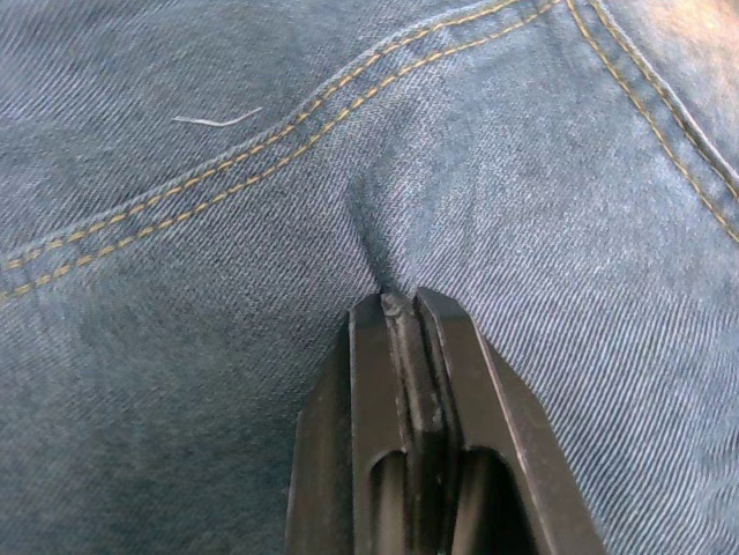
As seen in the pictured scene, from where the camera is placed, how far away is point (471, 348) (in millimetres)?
70

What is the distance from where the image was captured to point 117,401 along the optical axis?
0.276 ft

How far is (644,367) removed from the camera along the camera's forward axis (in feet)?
0.31

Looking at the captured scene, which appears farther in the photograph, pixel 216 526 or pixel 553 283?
pixel 553 283

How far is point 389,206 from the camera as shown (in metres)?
0.10

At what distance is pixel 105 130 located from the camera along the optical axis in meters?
0.10

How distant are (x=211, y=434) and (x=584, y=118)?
0.367ft

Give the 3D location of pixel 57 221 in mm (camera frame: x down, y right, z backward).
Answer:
(-9, -62, -90)

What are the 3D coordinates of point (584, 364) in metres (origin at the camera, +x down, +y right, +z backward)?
(0.020, 0.046, -0.094)

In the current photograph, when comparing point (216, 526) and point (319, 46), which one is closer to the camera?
point (216, 526)

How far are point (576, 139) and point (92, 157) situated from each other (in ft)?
0.37

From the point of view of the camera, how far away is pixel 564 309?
100 millimetres

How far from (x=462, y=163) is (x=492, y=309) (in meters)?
0.03

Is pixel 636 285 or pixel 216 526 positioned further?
pixel 636 285

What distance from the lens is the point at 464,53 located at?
0.362 feet

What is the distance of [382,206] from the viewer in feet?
0.32

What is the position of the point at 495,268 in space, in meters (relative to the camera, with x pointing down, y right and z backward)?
(0.000, 0.029, -0.101)

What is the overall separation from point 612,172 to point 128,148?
11.2 cm

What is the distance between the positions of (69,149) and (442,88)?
0.08m

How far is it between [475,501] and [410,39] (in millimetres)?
97

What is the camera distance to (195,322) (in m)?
0.09
